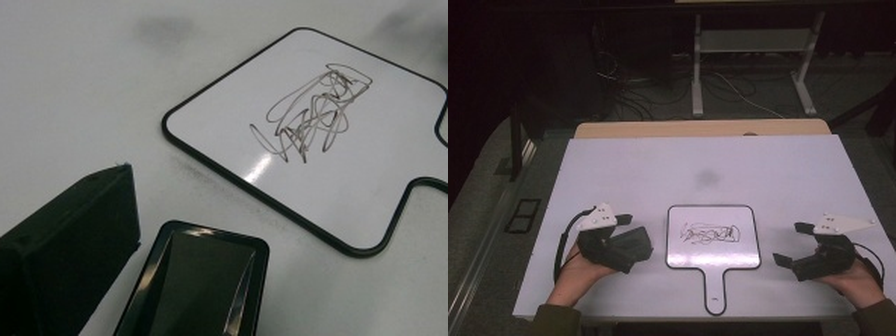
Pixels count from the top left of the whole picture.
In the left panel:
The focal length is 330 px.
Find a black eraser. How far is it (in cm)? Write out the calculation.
Pixel: (193, 286)
Endpoints: (140, 277), (261, 297)
Span in pixels = √((261 - 140)² + (297 - 277)²) = 123 px
Physical span ≈ 4.8 cm
Distance from the camera = focal length · physical span / span in pixels = 330 · 4.8 / 123 = 12.9 cm
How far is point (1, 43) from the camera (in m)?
0.264
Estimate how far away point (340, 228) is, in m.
0.183
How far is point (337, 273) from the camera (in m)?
0.168
